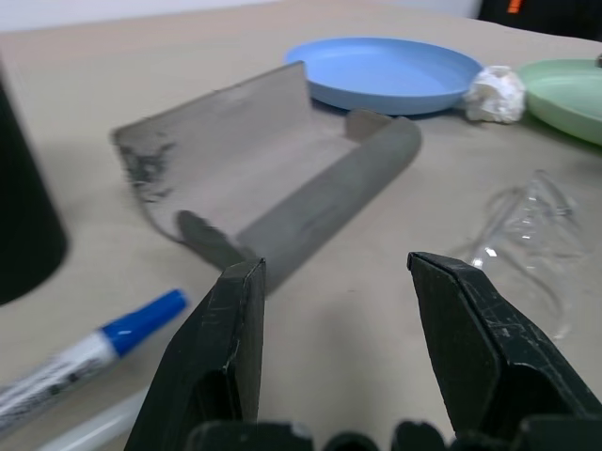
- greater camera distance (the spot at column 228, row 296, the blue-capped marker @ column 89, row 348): The blue-capped marker @ column 89, row 348
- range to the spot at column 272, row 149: 0.238m
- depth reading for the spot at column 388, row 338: 0.136m
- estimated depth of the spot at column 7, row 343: 0.129m
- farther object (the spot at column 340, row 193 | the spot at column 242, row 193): The spot at column 242, row 193
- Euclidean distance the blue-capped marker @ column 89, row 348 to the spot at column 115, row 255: 0.055m
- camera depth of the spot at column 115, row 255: 0.164m
